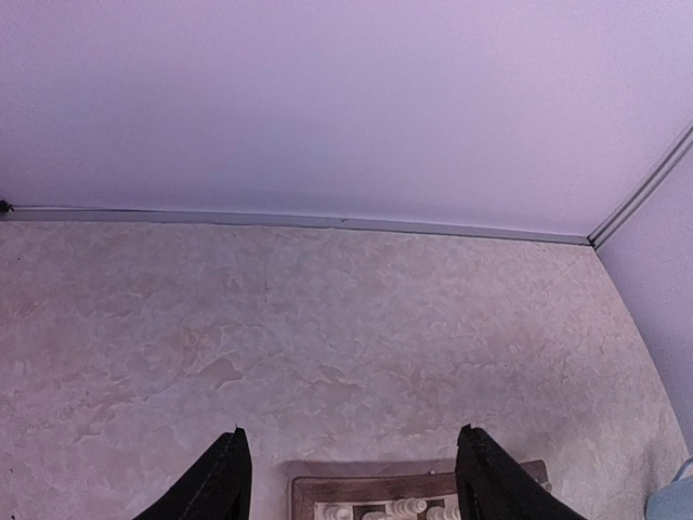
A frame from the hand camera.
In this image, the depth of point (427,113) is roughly 0.445 m.
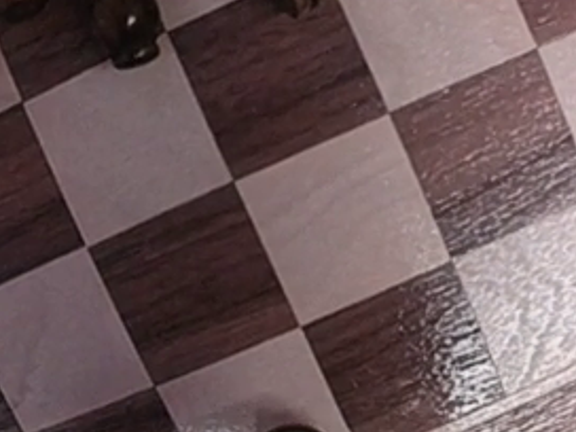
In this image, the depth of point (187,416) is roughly 0.141 m.
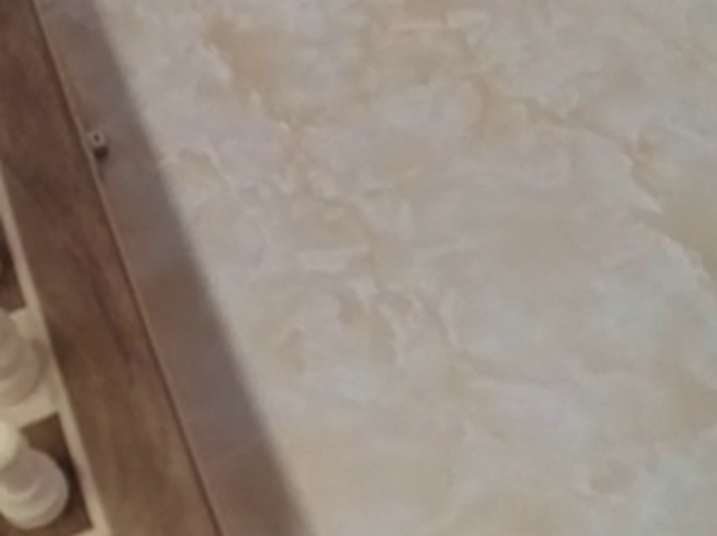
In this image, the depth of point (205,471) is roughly 0.290 m.
